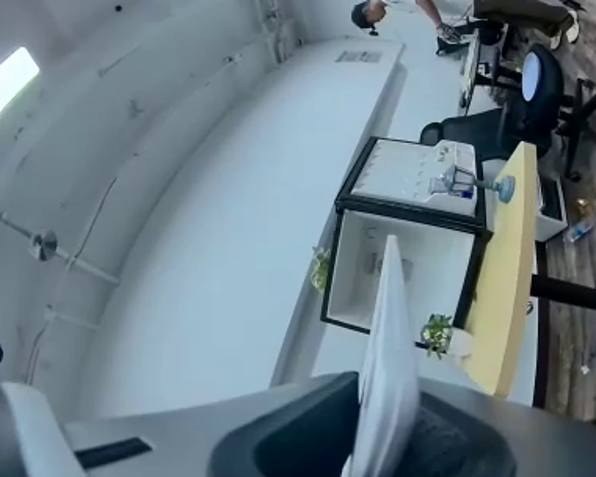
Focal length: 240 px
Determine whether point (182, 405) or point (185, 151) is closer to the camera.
That's point (182, 405).
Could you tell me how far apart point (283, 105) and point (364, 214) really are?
About 2.02 metres apart.
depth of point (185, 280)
I'd say 1.61 metres.
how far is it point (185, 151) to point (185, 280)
That's roughly 1.32 metres.
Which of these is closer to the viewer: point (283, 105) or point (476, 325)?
Closer: point (476, 325)
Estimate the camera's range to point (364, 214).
Roughly 0.72 metres from the viewpoint.
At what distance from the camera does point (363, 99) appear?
Depth: 1.98 metres.
